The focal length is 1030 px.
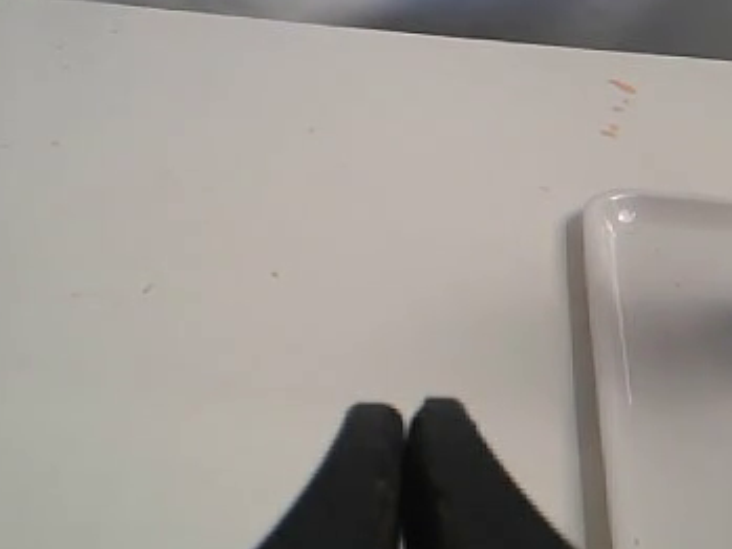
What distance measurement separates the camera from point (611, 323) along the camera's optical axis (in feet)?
1.393

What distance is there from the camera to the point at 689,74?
625 mm

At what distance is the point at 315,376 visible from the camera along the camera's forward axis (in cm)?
39.5

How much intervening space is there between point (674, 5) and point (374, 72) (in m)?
0.305

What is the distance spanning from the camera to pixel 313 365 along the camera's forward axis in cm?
40.1

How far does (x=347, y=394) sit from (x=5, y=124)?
273 mm

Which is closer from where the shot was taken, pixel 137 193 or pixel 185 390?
pixel 185 390

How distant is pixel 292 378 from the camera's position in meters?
0.395

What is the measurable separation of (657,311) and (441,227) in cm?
10.7

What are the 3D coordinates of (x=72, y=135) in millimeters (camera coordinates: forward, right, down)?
(543, -153, -73)

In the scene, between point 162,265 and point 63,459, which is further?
point 162,265

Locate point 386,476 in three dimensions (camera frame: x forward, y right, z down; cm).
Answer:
(10.4, 0.2, 2.0)

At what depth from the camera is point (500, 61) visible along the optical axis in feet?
2.082

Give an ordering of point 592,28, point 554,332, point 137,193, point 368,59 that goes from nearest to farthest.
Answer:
1. point 554,332
2. point 137,193
3. point 368,59
4. point 592,28

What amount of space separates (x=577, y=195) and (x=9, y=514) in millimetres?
299

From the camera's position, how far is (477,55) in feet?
2.100

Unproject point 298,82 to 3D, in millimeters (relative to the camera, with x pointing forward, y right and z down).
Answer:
(602, -39, -112)

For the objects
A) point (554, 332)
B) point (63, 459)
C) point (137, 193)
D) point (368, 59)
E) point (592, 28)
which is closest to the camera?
point (63, 459)

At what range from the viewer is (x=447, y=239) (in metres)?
0.473

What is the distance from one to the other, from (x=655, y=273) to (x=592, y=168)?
94mm

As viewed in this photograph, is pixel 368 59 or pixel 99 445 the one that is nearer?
pixel 99 445

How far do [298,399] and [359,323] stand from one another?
5.0cm

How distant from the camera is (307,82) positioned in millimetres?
603
